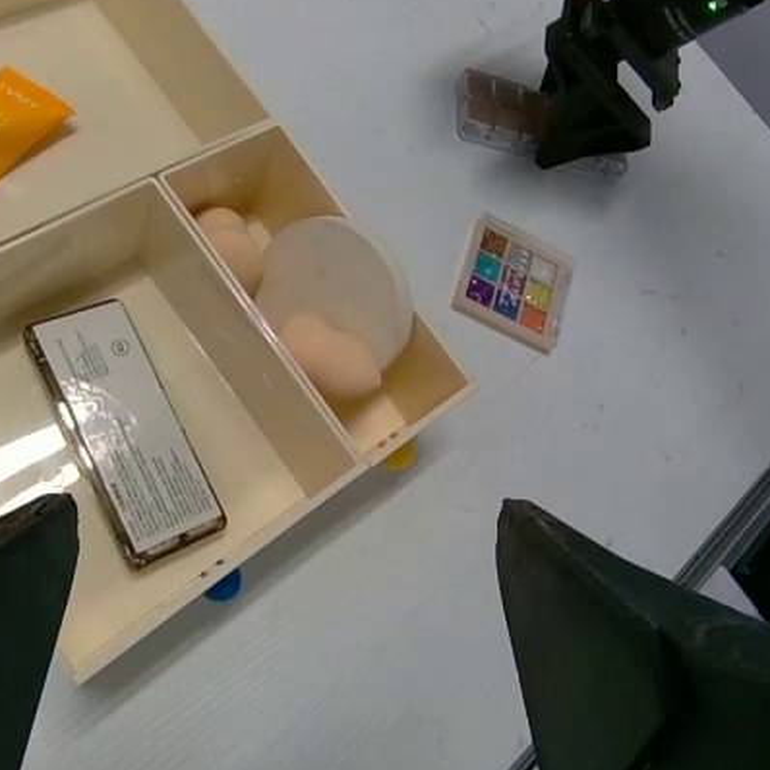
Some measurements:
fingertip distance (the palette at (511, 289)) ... 37 centimeters.
